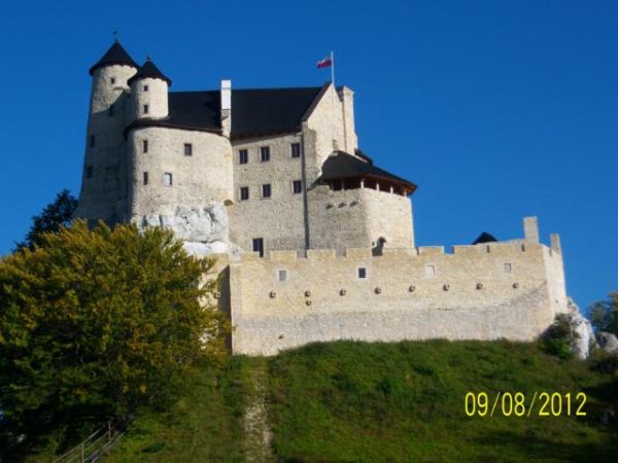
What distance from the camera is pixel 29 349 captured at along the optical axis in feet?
122

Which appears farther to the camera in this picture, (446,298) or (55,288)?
(446,298)

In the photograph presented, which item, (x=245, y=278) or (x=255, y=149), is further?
(x=255, y=149)

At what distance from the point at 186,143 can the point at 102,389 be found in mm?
23081

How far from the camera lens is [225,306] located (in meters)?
45.7

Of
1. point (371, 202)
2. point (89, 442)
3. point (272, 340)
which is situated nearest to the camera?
point (89, 442)

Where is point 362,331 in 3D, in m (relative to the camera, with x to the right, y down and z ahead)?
(2.68, 5.08, 45.94)

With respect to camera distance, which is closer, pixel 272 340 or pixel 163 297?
pixel 163 297

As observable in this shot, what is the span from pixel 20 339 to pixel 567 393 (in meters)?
24.0

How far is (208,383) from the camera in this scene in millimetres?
41844

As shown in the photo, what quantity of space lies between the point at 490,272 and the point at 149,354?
62.7 ft

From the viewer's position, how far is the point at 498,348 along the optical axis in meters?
45.2

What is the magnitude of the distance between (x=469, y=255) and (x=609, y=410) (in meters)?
10.9

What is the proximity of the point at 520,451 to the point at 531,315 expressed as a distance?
450 inches

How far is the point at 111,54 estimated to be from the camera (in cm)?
6169

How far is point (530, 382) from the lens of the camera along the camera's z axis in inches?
1649

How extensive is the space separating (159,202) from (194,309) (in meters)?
17.7

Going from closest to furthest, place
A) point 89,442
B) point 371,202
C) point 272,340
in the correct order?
point 89,442 < point 272,340 < point 371,202

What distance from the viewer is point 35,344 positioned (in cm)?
3716

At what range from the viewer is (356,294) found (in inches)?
1823

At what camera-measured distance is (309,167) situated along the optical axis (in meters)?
56.7

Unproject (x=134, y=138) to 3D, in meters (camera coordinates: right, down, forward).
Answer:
(-10.86, -5.80, 56.50)

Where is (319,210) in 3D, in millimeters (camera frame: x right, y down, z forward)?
(660, -1289, 55438)
